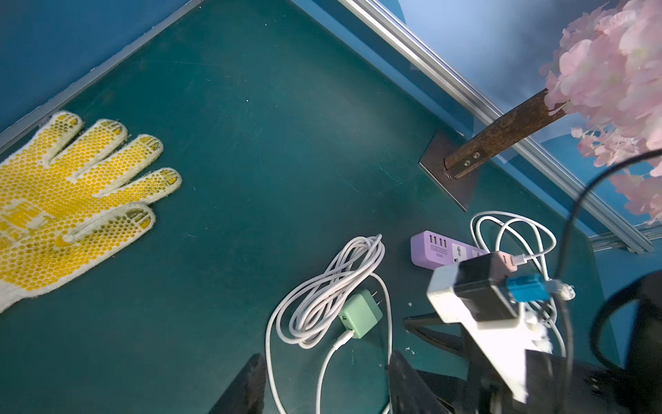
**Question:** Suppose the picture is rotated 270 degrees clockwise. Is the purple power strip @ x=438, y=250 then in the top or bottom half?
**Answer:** top

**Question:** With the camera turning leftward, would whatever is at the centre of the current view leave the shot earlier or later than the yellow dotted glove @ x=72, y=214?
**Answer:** earlier

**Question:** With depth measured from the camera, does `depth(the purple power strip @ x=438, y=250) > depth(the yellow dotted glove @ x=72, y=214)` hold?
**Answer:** yes

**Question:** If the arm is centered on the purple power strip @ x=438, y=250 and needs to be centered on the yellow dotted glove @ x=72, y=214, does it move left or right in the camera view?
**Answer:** left

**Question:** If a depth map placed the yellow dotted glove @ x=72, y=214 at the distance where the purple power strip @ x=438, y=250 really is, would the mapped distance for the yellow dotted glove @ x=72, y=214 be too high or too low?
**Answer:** too high

